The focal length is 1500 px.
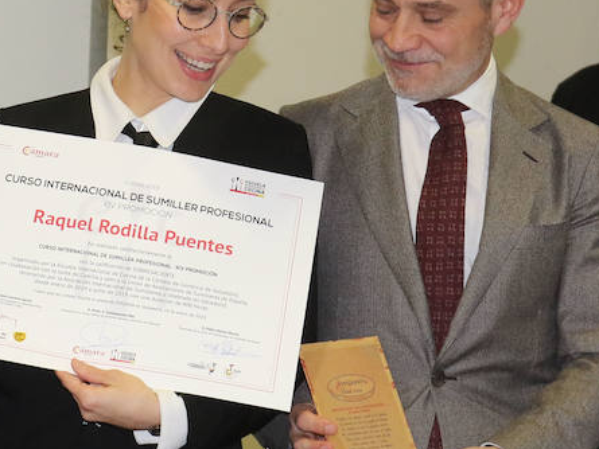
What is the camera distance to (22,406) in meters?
2.30

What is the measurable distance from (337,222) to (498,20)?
0.45 metres

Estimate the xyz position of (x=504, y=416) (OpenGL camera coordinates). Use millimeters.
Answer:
(332, -315, -2549)

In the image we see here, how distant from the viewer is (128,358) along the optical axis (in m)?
2.25

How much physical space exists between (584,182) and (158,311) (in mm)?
800

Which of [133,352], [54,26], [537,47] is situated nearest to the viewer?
[133,352]

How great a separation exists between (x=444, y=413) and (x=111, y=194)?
0.66m

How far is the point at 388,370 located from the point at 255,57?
13.7ft

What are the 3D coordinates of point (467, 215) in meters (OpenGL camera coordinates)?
(0.28, 0.02, -2.59)

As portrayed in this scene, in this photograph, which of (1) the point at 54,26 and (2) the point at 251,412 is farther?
(1) the point at 54,26

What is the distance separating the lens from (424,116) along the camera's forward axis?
8.68ft

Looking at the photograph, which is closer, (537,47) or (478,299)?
(478,299)

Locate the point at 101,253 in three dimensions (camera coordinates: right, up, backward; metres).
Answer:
(-0.30, -0.04, -2.28)

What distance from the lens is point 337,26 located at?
663cm

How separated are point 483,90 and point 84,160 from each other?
0.75 metres

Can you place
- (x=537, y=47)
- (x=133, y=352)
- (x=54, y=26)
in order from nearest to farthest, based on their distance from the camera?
(x=133, y=352), (x=54, y=26), (x=537, y=47)

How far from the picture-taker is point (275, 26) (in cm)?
655

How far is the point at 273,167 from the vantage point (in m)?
2.42

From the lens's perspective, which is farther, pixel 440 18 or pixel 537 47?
pixel 537 47

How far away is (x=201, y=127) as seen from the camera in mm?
2381

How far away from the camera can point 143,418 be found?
219cm

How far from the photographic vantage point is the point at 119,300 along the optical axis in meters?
2.28

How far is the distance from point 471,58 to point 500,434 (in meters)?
0.63
